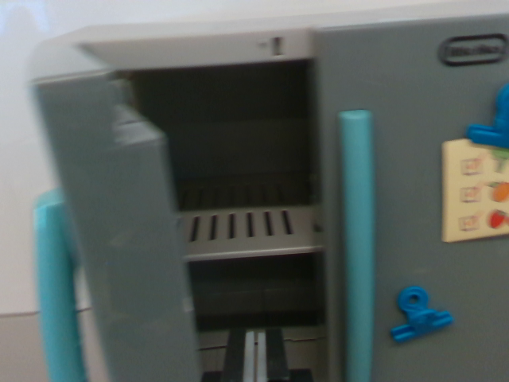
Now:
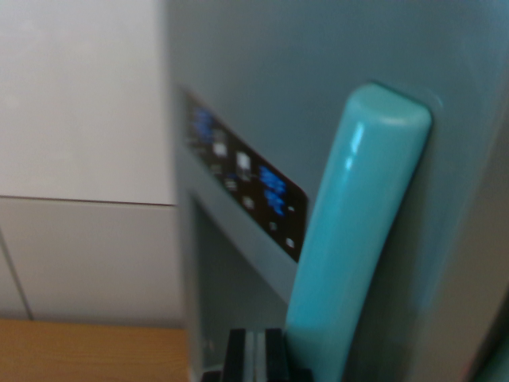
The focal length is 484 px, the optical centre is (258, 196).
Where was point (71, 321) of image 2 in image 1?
out of view
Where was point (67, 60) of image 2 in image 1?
[4, 200]
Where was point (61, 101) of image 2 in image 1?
[0, 232]
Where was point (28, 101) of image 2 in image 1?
out of view
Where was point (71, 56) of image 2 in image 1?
[7, 196]
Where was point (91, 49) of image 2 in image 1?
[23, 189]
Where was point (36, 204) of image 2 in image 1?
out of view
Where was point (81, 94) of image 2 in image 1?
[16, 224]
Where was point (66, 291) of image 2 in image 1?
out of view
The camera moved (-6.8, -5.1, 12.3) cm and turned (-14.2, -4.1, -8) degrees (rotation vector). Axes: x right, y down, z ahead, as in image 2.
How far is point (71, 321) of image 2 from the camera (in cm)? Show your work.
Match in image 1: out of view, so can't triangulate
Estimated depth ~ 61.9 cm
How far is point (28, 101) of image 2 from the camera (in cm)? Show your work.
Match in image 1: out of view, so can't triangulate
Estimated depth ~ 44.5 cm
